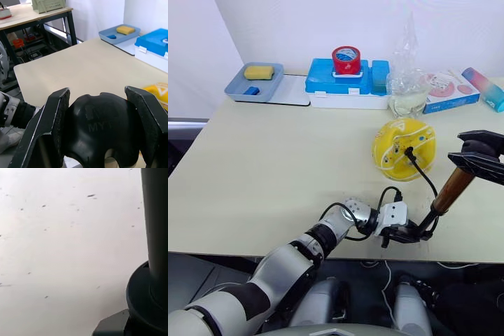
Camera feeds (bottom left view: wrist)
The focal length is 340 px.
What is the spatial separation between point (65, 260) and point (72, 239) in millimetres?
12

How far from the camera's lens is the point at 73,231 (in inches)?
5.56

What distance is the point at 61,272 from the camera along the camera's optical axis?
126 millimetres

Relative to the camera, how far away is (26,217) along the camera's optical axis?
15.2 cm

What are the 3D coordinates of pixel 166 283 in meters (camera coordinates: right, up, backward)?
(0.018, -0.007, -0.073)

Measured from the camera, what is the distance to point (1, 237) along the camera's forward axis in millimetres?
145

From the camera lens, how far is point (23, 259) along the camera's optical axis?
0.13 meters

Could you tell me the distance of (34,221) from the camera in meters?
0.15

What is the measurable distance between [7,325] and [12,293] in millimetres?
13

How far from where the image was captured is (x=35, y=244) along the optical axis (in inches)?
5.47

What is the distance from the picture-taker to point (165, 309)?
0.08 metres

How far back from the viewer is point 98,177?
16.6cm

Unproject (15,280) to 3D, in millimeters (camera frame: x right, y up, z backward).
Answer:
(-24, -10, -126)

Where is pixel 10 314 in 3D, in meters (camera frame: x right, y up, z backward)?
(-0.024, -0.021, -0.116)

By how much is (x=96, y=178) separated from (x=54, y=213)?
3.0cm

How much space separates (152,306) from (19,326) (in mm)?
50
